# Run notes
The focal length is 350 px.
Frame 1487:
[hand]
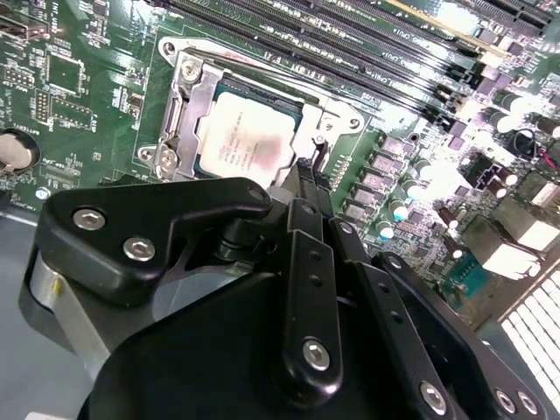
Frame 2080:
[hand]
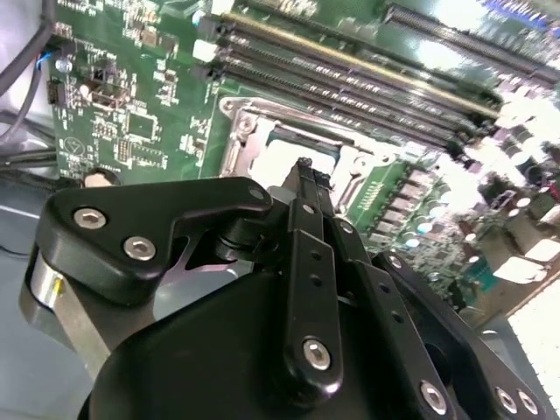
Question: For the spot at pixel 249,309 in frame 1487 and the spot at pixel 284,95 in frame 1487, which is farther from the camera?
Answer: Of the spot at pixel 249,309 in frame 1487 and the spot at pixel 284,95 in frame 1487, the camera is farther from the spot at pixel 284,95 in frame 1487.

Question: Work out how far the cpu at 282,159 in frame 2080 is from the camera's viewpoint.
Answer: From the lens, the cpu at 282,159 in frame 2080 is about 19.9 cm away.

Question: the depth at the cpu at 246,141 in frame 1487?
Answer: Measured from the camera, the cpu at 246,141 in frame 1487 is 17.1 cm away.

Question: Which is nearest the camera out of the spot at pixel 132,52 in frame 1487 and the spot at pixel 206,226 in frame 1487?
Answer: Between the spot at pixel 132,52 in frame 1487 and the spot at pixel 206,226 in frame 1487, the one that comes first in depth is the spot at pixel 206,226 in frame 1487.

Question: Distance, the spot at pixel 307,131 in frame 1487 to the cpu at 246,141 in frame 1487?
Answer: A string stretched from the spot at pixel 307,131 in frame 1487 to the cpu at 246,141 in frame 1487 would measure 3.0 cm.

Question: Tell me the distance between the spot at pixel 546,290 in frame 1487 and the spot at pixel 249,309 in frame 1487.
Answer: Straight-line distance, the spot at pixel 546,290 in frame 1487 to the spot at pixel 249,309 in frame 1487: 17.1 cm.

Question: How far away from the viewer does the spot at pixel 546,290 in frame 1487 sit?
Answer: The distance from the camera to the spot at pixel 546,290 in frame 1487 is 17.2 cm.

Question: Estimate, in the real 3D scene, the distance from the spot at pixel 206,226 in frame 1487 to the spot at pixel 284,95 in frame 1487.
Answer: The estimated distance from the spot at pixel 284,95 in frame 1487 to the spot at pixel 206,226 in frame 1487 is 9.0 cm.

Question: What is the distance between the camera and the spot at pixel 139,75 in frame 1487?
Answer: As far as I can tell, the spot at pixel 139,75 in frame 1487 is 16.4 cm from the camera.

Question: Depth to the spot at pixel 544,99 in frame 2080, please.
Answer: The estimated depth of the spot at pixel 544,99 in frame 2080 from the camera is 17.5 cm.

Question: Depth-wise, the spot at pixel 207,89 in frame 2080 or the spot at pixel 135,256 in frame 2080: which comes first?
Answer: Depth-wise, of the spot at pixel 207,89 in frame 2080 and the spot at pixel 135,256 in frame 2080, the nearer is the spot at pixel 135,256 in frame 2080.

